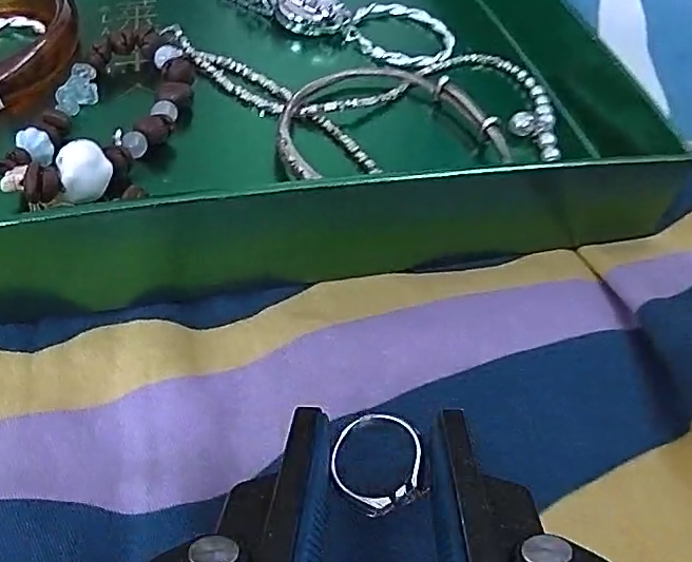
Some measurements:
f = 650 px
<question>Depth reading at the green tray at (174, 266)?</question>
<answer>Estimated at 14.4cm.</answer>
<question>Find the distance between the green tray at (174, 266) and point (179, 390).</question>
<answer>That's roughly 2.8cm.</answer>
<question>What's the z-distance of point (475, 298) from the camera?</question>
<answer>Its depth is about 16.3cm.</answer>
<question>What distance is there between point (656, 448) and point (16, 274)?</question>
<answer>About 15.6cm.</answer>
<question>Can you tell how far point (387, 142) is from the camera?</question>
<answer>I'd estimate 19.7cm.</answer>
